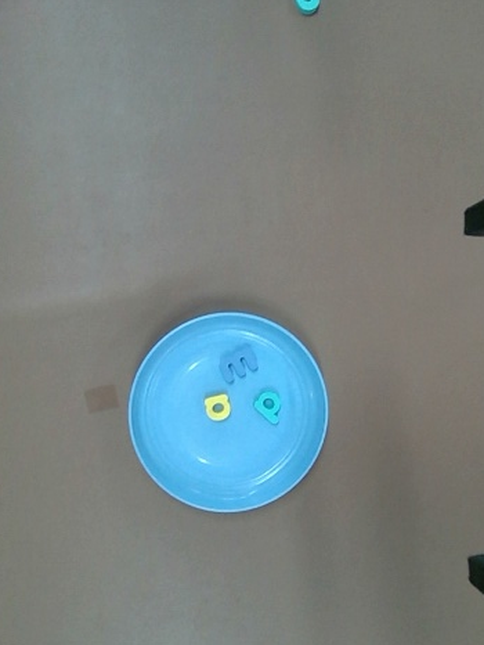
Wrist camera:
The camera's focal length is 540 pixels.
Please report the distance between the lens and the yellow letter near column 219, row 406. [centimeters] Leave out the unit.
54.6
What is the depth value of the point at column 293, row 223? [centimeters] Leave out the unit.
56.7
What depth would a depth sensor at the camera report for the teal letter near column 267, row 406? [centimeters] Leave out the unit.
54.9
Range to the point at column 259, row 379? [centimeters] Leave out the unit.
55.2
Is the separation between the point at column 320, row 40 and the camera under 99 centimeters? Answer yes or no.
yes
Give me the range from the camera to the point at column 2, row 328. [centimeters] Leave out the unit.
53.4
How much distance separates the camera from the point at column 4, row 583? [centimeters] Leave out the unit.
52.2
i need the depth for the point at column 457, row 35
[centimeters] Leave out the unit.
59.3
